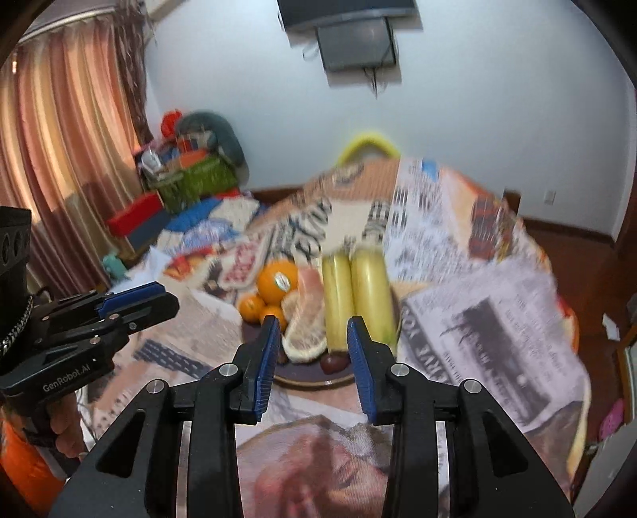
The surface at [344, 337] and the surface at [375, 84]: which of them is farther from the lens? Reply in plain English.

Comparing how far the surface at [344, 337] and the surface at [375, 84] are from the camera, the farther is the surface at [375, 84].

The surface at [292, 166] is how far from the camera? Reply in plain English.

The camera sees the surface at [292, 166] at a depth of 158.1 cm.

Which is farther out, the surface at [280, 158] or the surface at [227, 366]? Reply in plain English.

Looking at the surface at [280, 158] and the surface at [227, 366], the one further back is the surface at [280, 158].

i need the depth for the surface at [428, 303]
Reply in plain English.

From the viewpoint of this photo, the surface at [428, 303] is 28.0 cm away.

